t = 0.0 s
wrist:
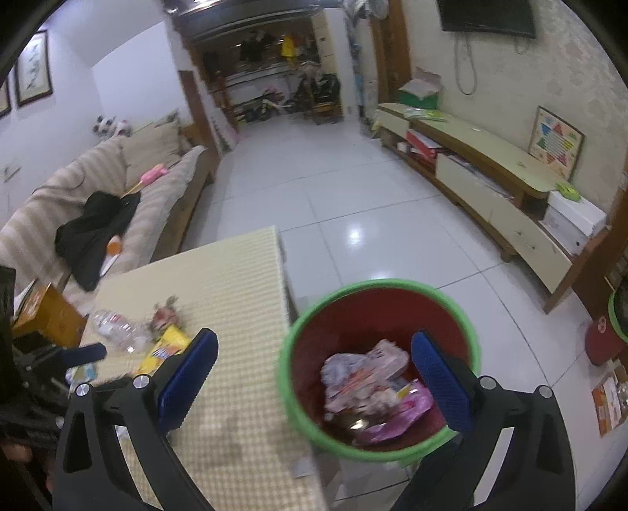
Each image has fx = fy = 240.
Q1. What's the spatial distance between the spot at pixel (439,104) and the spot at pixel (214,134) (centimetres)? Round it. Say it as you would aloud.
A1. two hundred twenty-nine centimetres

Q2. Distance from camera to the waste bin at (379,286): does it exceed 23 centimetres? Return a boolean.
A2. true

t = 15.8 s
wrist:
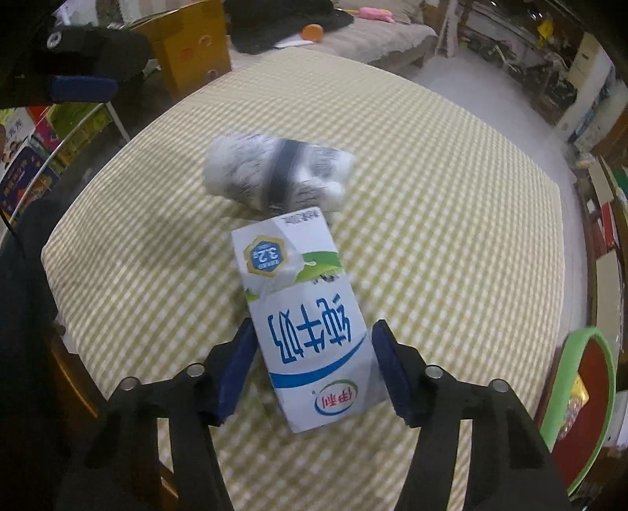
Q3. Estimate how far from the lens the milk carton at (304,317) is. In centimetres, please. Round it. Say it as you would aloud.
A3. ten centimetres

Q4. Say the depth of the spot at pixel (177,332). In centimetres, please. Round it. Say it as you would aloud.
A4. thirteen centimetres

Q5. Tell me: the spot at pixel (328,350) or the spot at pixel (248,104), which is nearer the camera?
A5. the spot at pixel (328,350)

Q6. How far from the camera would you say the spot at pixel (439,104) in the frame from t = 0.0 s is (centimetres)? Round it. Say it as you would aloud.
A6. one hundred thirty-eight centimetres

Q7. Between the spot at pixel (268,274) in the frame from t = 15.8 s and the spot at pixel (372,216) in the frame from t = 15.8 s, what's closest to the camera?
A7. the spot at pixel (268,274) in the frame from t = 15.8 s

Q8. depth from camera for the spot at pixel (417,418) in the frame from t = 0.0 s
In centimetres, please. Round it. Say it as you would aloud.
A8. thirty-one centimetres

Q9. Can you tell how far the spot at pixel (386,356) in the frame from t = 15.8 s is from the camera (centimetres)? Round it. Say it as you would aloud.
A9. nine centimetres

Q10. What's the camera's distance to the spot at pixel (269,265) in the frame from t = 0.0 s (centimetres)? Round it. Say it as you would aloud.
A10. forty-three centimetres

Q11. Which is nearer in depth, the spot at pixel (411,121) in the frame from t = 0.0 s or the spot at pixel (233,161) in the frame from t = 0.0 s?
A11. the spot at pixel (411,121) in the frame from t = 0.0 s

